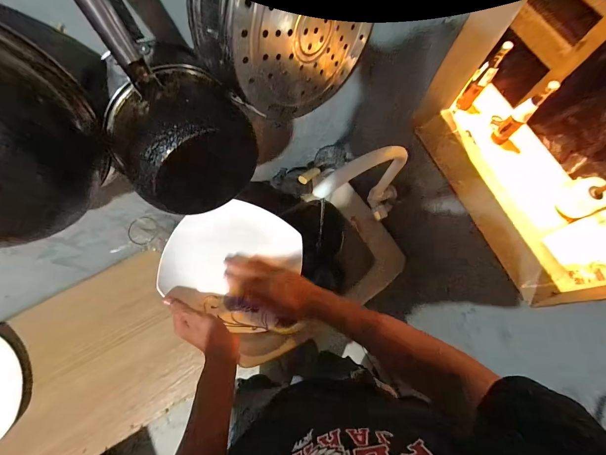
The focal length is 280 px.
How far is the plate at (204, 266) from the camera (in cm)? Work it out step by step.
Edges: (158, 265), (279, 325)
True size ≈ 27.3 cm
Size in the image = √((279 - 158)² + (325 - 265)²) = 135 px
Depth = focal length · true size / size in the image = 280 · 27.3 / 135 = 56.6 cm
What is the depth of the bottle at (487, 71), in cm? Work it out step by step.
Edges: (512, 42), (456, 109)
True size ≈ 30.1 cm
Size in the image = √((512 - 456)² + (109 - 42)²) = 87 px
Depth = focal length · true size / size in the image = 280 · 30.1 / 87 = 96.9 cm
